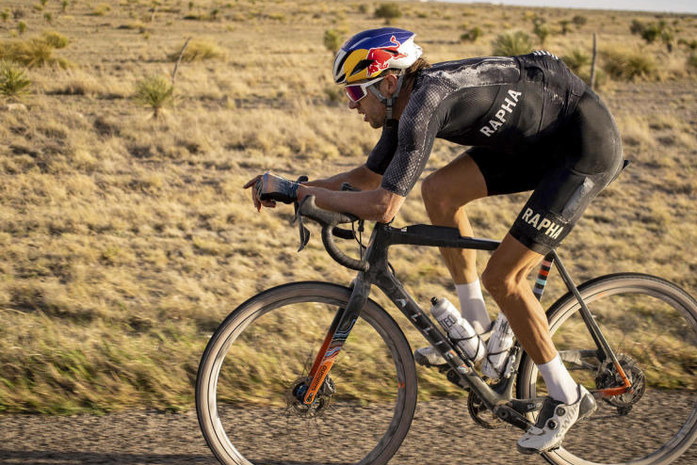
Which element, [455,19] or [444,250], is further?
[455,19]

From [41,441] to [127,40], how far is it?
1308 inches

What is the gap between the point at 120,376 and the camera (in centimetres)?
377

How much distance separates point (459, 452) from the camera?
312 cm

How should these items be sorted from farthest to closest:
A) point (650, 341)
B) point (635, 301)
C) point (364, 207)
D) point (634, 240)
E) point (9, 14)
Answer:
1. point (9, 14)
2. point (634, 240)
3. point (635, 301)
4. point (650, 341)
5. point (364, 207)

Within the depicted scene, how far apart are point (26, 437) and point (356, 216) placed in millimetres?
1834

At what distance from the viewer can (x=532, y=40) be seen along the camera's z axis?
35.5 metres

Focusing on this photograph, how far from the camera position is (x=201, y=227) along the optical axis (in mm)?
9070

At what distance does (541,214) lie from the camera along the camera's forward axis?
2803 mm

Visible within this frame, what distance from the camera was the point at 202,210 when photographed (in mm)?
9633

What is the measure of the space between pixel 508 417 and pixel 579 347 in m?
1.52

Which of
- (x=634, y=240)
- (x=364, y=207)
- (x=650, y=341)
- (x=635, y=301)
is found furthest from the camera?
(x=634, y=240)

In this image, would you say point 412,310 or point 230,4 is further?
point 230,4

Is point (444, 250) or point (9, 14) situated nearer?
point (444, 250)

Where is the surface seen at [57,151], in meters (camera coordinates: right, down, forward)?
(-5.18, -1.46, 12.60)

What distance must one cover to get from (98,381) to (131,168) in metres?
8.75

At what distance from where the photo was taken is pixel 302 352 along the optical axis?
160 inches

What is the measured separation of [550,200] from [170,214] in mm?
7308

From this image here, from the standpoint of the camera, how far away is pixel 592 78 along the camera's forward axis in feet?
64.4

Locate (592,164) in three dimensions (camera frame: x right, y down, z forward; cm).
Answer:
(102, -28, 285)

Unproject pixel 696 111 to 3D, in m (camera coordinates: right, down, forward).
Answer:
(9.09, -3.16, 17.75)

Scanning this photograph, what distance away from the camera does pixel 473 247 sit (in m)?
2.93

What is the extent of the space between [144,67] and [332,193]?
23.7m
